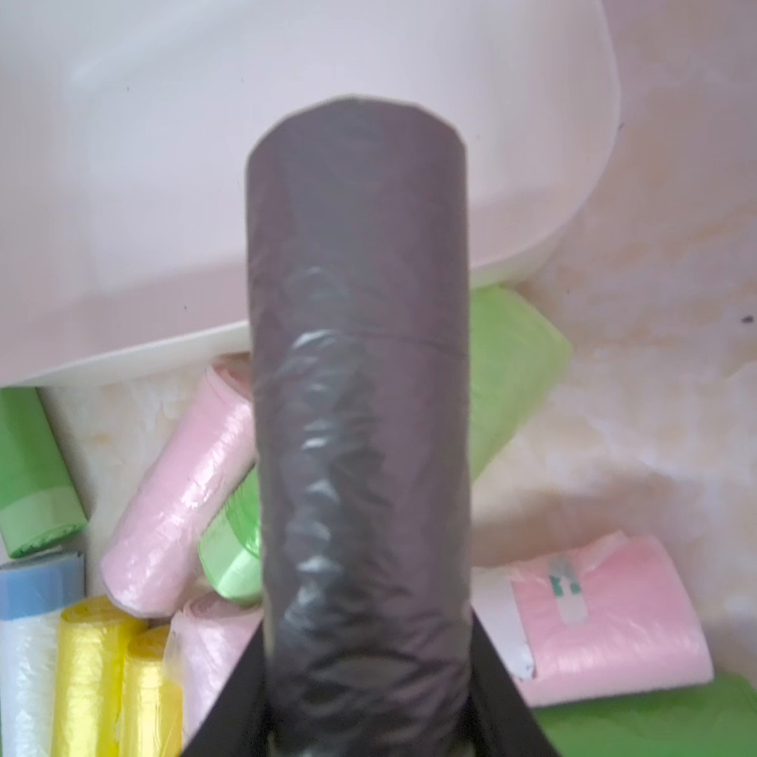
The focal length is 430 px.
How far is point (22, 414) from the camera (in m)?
0.29
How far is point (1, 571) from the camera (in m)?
0.28
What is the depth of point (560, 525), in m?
0.21
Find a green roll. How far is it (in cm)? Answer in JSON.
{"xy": [30, 487], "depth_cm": 28.2}
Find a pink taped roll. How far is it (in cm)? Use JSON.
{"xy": [147, 566], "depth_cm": 23.5}
